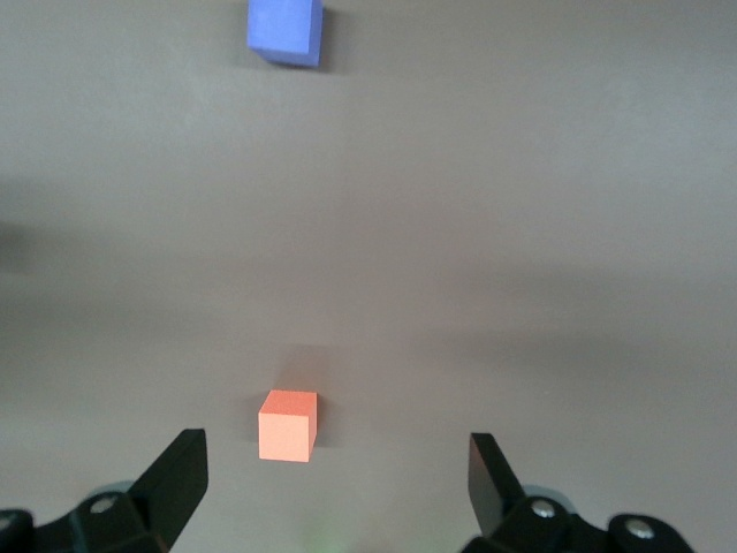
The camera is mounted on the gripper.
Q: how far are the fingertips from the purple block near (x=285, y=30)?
15.5 in.

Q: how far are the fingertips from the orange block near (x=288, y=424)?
15.4 in.

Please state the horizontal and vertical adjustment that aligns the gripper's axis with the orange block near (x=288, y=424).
3.3 in to the left / 6.1 in down.

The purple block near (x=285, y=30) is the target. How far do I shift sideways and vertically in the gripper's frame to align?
2.7 in to the left / 10.3 in up.

